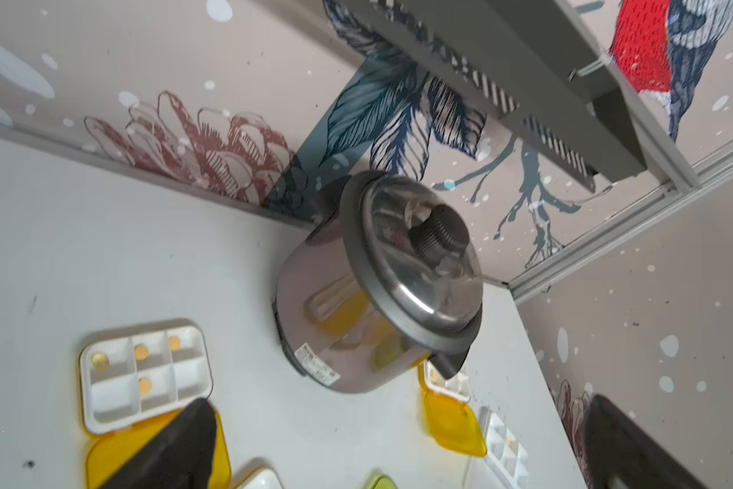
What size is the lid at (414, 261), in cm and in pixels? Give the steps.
Real span ≈ 18.3 cm
Endpoints: (381, 172), (448, 352)
Span in the image = sqrt((448 - 381)^2 + (352 - 172)^2) = 192 px
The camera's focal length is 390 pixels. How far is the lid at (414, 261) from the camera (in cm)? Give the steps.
Depth = focal length * real span / span in the image = 390 * 18.3 / 192 = 37.2 cm
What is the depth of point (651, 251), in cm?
76.5
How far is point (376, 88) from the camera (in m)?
0.480
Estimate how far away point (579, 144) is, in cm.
36.5
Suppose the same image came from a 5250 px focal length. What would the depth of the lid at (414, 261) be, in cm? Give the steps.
Depth = focal length * real span / span in the image = 5250 * 18.3 / 192 = 500.4 cm
